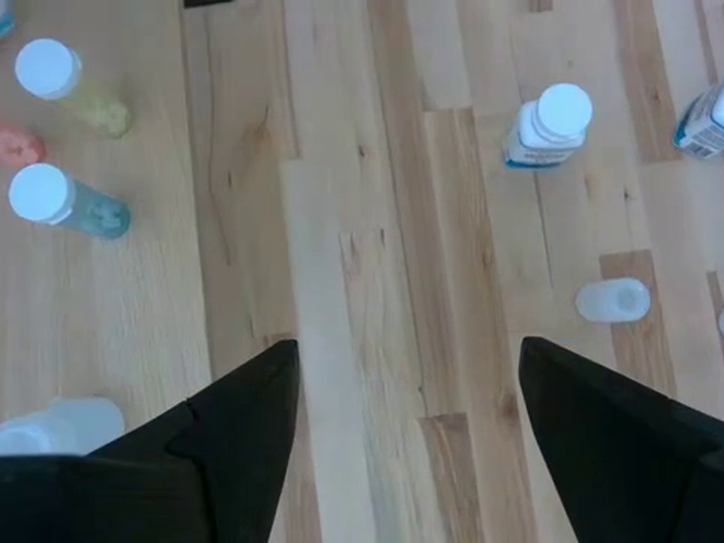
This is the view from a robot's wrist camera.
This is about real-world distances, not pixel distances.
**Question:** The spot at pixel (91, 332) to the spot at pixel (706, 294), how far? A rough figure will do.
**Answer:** around 0.47 meters

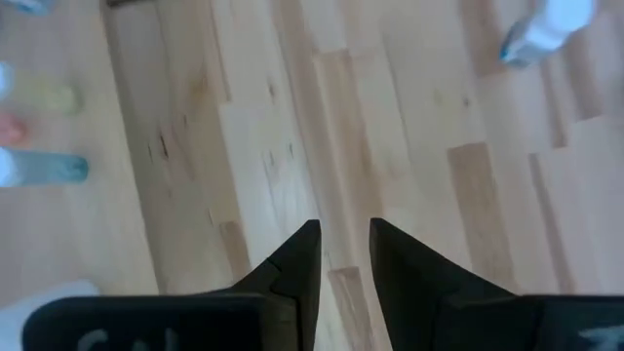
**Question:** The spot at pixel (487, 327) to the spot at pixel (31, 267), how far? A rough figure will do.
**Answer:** around 0.35 meters

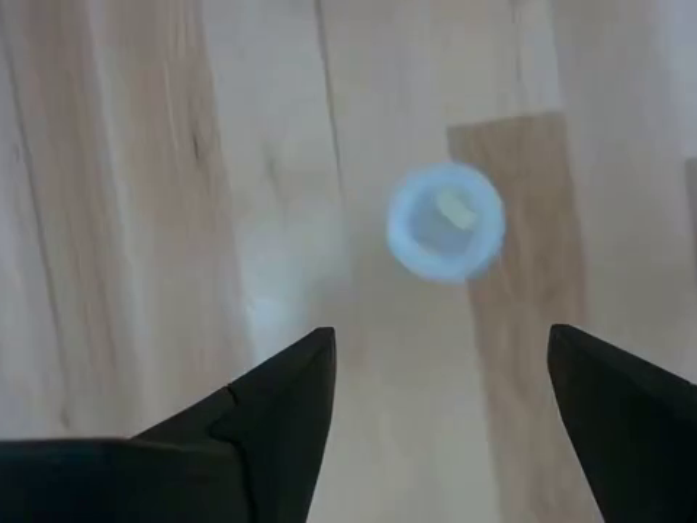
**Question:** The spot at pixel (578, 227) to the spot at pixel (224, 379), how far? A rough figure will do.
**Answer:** around 0.15 meters

